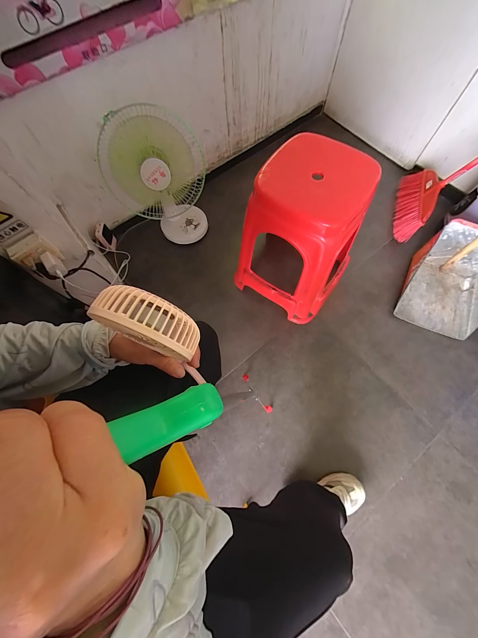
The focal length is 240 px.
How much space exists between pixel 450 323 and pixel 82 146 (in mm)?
1475

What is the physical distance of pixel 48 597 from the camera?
0.063 m

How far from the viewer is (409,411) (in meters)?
0.829

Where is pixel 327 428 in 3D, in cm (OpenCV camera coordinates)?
(30.1, 37.3, 81.8)

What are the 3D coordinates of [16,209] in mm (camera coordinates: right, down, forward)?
(-533, -261, 584)

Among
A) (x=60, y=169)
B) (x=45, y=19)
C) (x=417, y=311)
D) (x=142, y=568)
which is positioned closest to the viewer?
(x=142, y=568)

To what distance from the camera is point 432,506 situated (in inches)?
29.14

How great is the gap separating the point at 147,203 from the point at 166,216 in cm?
8.5

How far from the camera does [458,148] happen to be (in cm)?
105.2

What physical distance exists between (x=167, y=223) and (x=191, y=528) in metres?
1.121

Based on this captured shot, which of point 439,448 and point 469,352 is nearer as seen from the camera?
point 439,448

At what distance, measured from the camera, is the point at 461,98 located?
974 millimetres

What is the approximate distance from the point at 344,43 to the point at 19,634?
1.956 meters

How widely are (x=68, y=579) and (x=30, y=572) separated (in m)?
0.010

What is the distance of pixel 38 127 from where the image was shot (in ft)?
2.375

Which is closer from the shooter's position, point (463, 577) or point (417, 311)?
point (463, 577)

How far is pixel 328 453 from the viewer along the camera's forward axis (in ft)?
2.591

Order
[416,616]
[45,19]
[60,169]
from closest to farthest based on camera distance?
[45,19] → [416,616] → [60,169]

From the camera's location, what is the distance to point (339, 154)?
0.625 metres

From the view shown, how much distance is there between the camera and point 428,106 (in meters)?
1.086

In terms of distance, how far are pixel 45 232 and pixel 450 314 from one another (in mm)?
1409

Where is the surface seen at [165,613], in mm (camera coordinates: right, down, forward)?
(-37, 150, 122)

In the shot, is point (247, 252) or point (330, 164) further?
point (247, 252)
